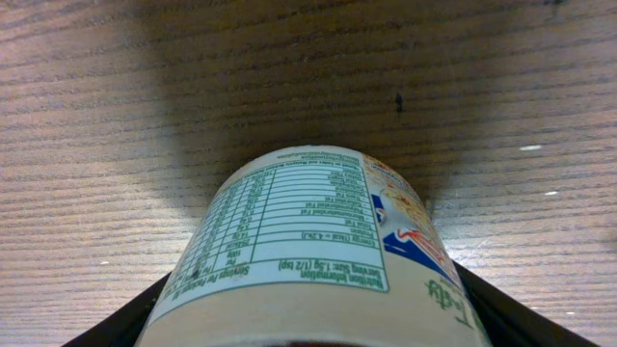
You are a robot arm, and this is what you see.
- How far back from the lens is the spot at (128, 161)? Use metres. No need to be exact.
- About 0.09m.
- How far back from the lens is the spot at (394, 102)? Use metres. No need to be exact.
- About 0.08m.
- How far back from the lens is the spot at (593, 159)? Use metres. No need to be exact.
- About 0.08m.
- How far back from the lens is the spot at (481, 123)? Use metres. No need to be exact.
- About 0.08m.
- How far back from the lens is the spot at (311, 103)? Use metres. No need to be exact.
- About 0.08m.
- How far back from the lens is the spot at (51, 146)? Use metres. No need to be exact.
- About 0.09m.
